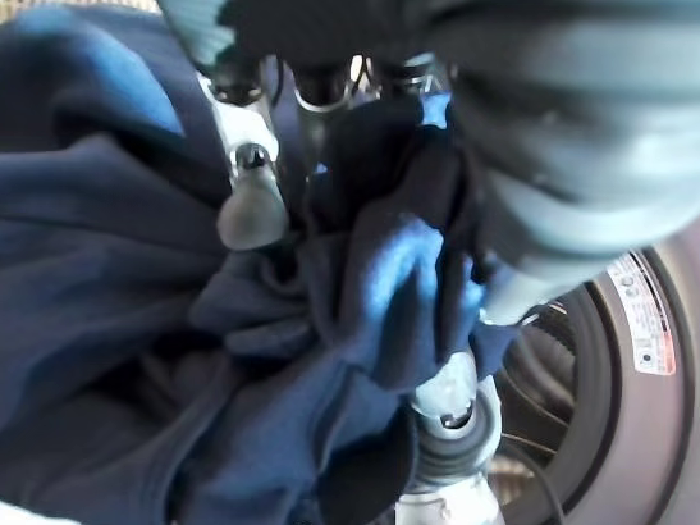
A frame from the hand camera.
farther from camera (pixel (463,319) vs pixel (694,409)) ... pixel (694,409)
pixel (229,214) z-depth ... 11 centimetres
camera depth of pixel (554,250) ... 8 centimetres
